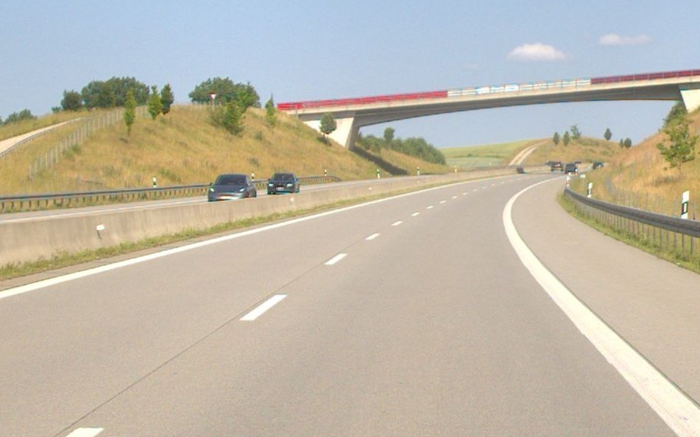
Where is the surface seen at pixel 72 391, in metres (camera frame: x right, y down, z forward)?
(-1.96, 1.22, 18.17)

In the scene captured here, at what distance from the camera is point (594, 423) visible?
16.1 meters

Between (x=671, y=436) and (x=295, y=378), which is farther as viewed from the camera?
(x=295, y=378)

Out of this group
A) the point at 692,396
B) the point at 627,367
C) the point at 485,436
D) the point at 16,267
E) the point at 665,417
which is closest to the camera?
the point at 485,436

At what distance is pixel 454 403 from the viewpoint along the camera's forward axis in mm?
17478

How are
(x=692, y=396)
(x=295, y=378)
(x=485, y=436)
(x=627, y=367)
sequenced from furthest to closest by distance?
1. (x=627, y=367)
2. (x=295, y=378)
3. (x=692, y=396)
4. (x=485, y=436)

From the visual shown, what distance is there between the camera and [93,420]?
16.1 m

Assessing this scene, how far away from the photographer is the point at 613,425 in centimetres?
1590

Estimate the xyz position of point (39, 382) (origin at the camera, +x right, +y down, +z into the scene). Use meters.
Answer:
(-2.30, 1.21, 19.09)

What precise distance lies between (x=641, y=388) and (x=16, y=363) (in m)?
5.26

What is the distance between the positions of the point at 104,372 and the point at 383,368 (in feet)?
7.27

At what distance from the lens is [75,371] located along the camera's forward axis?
65.2ft

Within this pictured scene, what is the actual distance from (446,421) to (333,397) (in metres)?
1.72

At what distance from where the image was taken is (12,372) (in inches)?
787

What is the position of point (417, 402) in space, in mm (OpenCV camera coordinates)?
(466, 1256, 17550)

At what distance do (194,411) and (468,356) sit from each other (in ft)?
18.1

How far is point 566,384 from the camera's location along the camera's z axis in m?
19.1

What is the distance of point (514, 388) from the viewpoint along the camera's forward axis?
18711 mm

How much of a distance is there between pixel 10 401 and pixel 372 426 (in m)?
2.91

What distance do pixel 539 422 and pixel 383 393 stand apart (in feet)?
7.81

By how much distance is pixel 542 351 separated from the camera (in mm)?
22562

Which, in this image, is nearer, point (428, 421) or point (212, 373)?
point (428, 421)

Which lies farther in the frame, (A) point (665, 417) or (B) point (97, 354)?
(B) point (97, 354)
